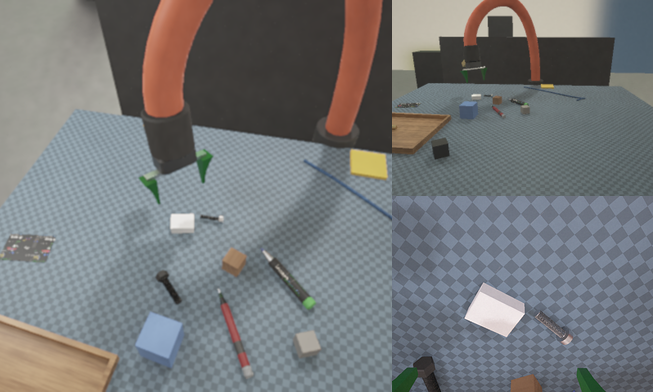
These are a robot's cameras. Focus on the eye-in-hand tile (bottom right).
[request] Would the bolt @ [561, 333] be more than 30 cm from the camera in this shot? Answer yes or no.
[reply] no
[request] What's the camera's distance to the block @ [495, 310]? A rough figure will do.
[reply] Looks like 15 cm.
[request] Camera distance of the point at [487, 389]? A rough figure will do.
[reply] Around 23 cm.
[request] What distance separates the bolt @ [561, 333] from the point at [548, 390]? A rough figure will do.
[reply] Around 11 cm.
[request] If I'm looking through this camera, how far away is the point at [470, 344]? A rough figure will do.
[reply] The point at [470, 344] sits about 19 cm away.
